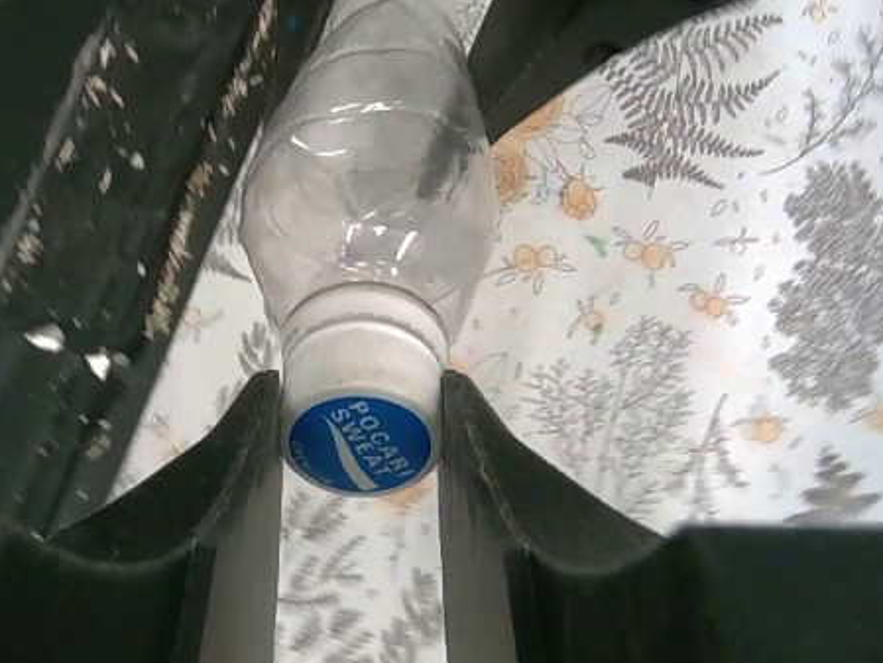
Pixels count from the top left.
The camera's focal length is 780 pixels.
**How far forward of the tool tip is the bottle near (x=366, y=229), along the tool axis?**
2.8 centimetres.

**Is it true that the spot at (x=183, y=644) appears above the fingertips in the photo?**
No.

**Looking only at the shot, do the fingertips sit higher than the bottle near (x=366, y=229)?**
No.

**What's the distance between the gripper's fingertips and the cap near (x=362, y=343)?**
1.9 centimetres.

